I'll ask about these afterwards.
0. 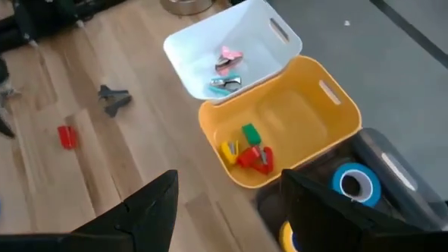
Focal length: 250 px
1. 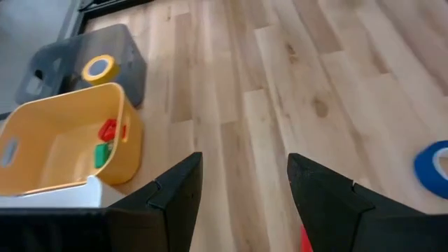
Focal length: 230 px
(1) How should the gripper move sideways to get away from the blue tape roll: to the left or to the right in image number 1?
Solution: left
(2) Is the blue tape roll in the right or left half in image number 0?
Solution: right
